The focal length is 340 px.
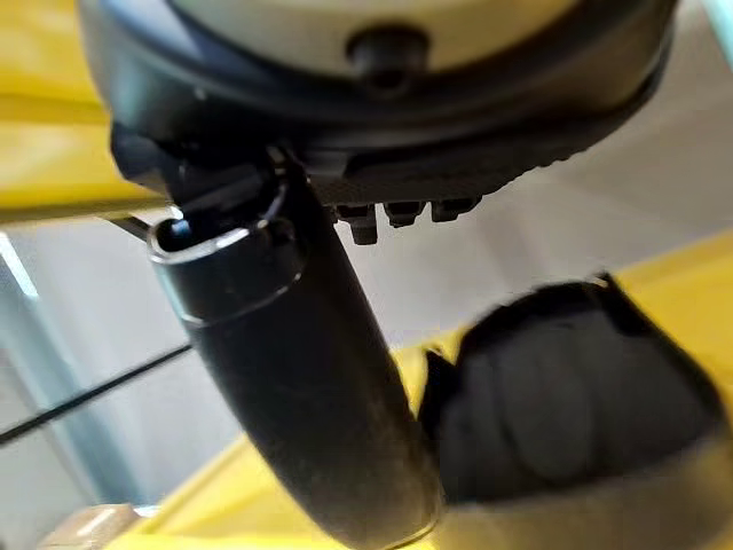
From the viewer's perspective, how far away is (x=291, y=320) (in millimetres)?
66

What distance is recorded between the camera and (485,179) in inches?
2.84

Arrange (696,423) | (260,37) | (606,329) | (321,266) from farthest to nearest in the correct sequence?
(606,329), (696,423), (321,266), (260,37)

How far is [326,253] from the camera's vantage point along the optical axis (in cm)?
6.7

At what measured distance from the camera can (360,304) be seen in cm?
7.5

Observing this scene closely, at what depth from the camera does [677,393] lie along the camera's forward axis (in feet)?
0.558

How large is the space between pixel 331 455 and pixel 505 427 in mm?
168

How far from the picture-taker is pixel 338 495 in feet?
0.269

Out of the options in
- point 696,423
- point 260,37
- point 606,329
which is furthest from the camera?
point 606,329

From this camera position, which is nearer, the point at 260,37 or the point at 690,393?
the point at 260,37

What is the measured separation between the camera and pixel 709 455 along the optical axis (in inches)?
5.70

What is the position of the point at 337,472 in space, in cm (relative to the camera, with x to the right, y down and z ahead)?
(-0.7, 4.3, 8.0)

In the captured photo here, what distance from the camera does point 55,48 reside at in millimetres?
196

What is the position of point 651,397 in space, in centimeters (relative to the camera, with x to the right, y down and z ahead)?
(14.5, 5.6, 17.5)

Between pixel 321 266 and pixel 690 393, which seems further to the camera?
pixel 690 393

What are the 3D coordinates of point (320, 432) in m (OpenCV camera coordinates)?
(-0.010, 0.032, 0.075)

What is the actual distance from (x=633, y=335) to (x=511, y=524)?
0.142 meters

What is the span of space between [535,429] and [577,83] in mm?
199

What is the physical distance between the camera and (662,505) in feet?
0.477

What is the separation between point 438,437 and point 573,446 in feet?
0.253

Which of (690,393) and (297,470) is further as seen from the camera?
(690,393)

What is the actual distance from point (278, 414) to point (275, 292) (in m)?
0.027

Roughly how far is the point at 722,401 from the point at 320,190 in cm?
20.7
